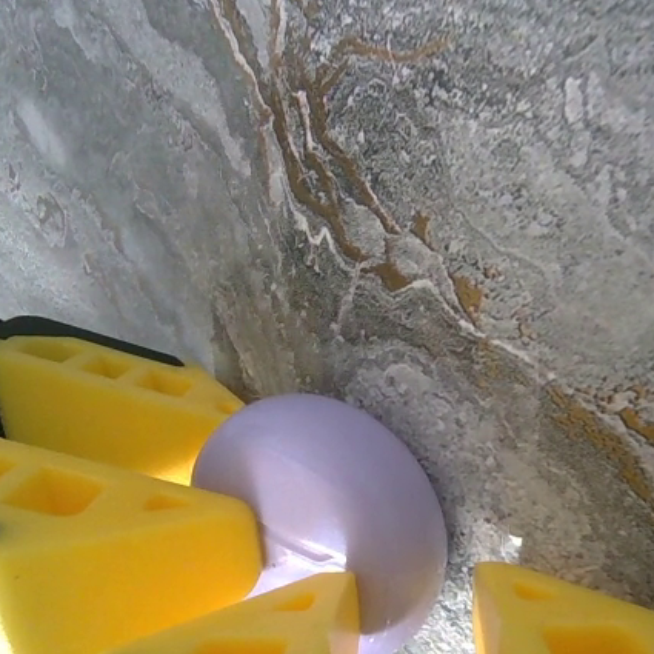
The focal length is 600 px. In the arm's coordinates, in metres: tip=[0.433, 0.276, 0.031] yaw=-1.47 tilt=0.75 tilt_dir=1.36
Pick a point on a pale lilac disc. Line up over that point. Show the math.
Pale lilac disc: pixel (327, 490)
Spot straight below the gripper: (416, 590)
Offset right in the image ≈ -0.013 m
Offset up in the image ≈ 0.015 m
Image right, in the arm's axes = (cos(yaw), sin(yaw)) = (cos(-1.47), sin(-1.47)) = (0.101, -0.995)
Image up, in the arm's axes = (-sin(yaw), cos(yaw)) = (0.995, 0.101)
Move = offset right * image right + offset up * image up = -0.013 * (0.101, -0.995) + 0.015 * (0.995, 0.101) = (0.014, 0.014) m
New position = tip + move = (0.433, 0.276) + (0.014, 0.014) = (0.447, 0.290) m
Length of the move = sqrt(0.014^2 + 0.014^2) = 0.01980 m
Already lined up (within 0.02 m)? 0.01980 < 0.02, so yes
